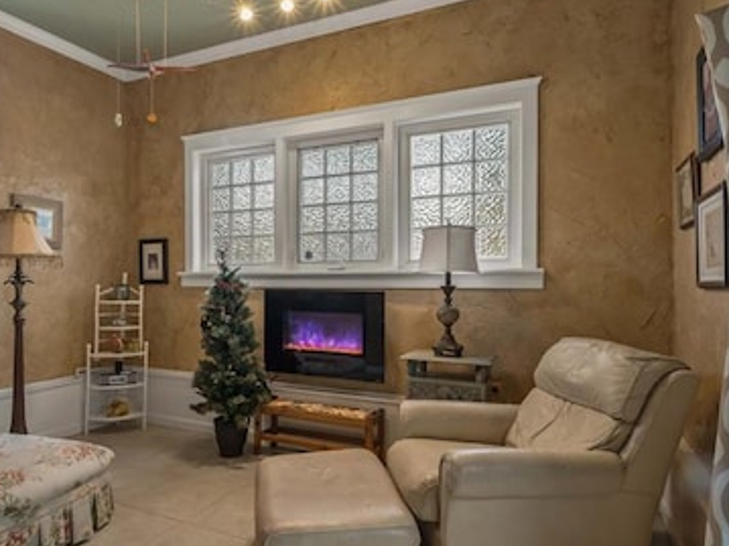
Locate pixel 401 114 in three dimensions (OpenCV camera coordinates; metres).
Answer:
(0.24, -1.11, 3.58)

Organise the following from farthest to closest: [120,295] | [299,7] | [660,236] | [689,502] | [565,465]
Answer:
[120,295] > [299,7] > [660,236] > [689,502] > [565,465]

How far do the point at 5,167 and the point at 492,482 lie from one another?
3.89 m

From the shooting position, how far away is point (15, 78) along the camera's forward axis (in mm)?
3613

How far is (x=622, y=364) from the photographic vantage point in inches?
85.6

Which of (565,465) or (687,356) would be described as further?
(687,356)

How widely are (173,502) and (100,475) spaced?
0.50 m

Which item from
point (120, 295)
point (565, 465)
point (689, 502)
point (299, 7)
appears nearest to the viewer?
point (565, 465)

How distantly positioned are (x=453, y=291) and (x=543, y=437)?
4.14ft

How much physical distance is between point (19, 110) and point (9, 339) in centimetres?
174

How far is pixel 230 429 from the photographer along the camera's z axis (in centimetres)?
356

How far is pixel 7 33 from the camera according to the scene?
3566 mm

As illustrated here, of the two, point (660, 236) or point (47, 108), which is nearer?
point (660, 236)

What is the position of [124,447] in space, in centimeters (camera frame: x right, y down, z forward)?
(-186, 135, 370)

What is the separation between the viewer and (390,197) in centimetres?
365

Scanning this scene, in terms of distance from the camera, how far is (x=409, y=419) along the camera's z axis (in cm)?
264

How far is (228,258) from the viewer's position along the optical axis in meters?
4.28

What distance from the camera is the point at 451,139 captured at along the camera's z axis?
3565 millimetres

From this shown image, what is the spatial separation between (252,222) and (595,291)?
8.69 ft

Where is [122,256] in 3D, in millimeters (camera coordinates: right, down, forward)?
(-2267, -147, 4502)

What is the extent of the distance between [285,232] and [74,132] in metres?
1.99

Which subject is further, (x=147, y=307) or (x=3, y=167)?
(x=147, y=307)

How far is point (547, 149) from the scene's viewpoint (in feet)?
10.6
